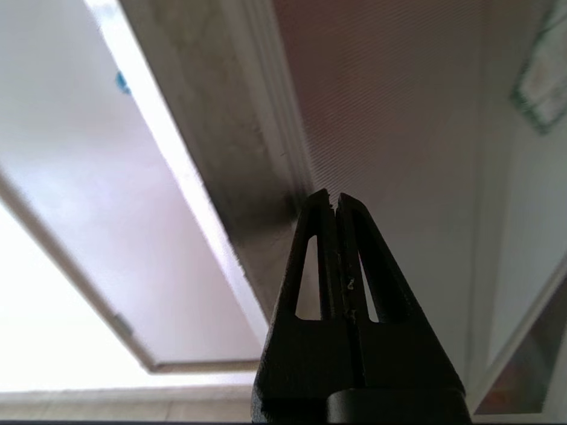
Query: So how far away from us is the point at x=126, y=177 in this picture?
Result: approx. 97.1 cm
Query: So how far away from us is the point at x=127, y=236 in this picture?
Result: approx. 109.8 cm
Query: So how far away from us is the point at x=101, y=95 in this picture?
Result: approx. 84.7 cm
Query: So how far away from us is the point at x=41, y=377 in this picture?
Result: approx. 162.8 cm
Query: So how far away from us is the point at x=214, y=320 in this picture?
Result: approx. 128.4 cm
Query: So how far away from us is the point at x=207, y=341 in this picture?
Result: approx. 136.9 cm
